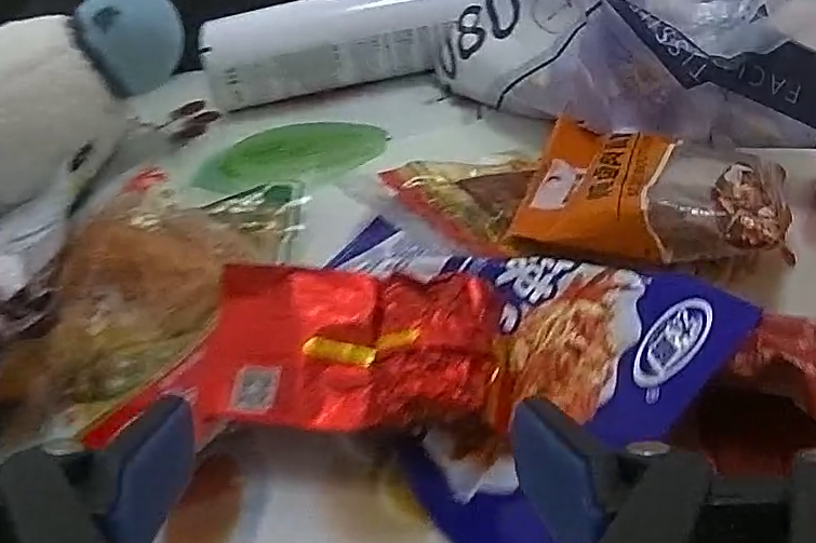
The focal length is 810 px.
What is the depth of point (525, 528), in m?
0.21
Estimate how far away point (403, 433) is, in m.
0.25
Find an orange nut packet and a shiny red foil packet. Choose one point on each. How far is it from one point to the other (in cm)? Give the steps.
Orange nut packet: at (625, 199), depth ≈ 27.8 cm
Shiny red foil packet: at (313, 350), depth ≈ 25.2 cm
Gap across the image ≈ 12.1 cm
Depth gap = 27.8 - 25.2 = 2.6 cm
Straight-line distance = √(gap across the image² + depth gap²) = √(12.1² + 2.6²) = 12.4 cm
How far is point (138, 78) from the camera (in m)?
0.43
